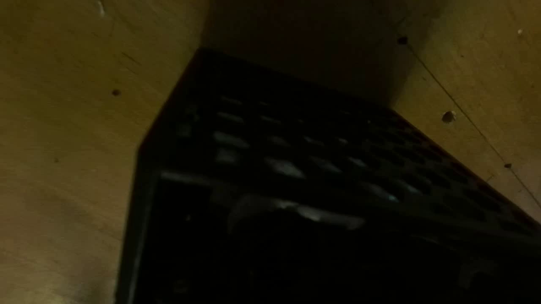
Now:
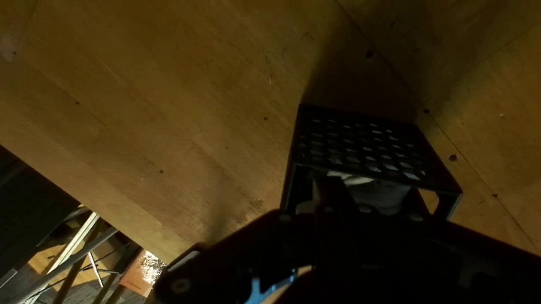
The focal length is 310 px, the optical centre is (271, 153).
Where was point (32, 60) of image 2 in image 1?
out of view
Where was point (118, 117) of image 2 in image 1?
out of view
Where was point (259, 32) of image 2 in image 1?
out of view
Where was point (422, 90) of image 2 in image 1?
[394, 0]
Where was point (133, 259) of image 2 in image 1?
out of view
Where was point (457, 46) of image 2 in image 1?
out of view
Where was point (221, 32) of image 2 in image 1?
out of view
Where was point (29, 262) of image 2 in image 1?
out of view
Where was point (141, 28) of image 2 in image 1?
out of view
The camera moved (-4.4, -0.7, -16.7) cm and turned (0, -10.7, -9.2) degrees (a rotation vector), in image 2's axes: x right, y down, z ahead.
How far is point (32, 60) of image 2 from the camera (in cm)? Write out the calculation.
Match in image 1: out of view, so can't triangulate
Depth by eye ≈ 37.6 cm
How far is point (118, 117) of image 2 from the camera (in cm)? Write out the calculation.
Match in image 1: out of view, so can't triangulate
Depth by eye ≈ 39.8 cm
